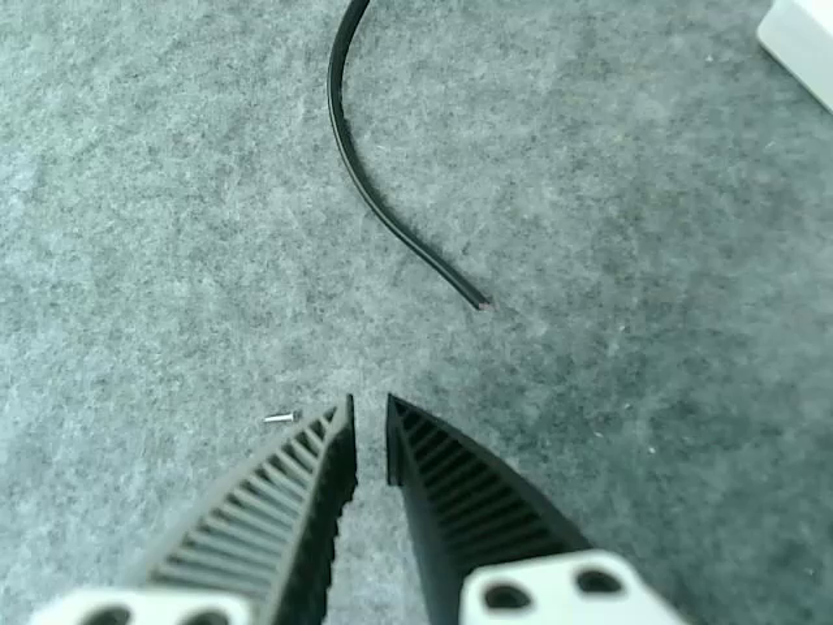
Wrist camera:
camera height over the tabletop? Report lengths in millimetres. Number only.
148
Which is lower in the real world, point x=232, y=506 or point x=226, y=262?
point x=226, y=262
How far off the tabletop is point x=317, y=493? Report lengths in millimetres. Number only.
56
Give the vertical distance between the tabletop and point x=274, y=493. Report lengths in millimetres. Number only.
58
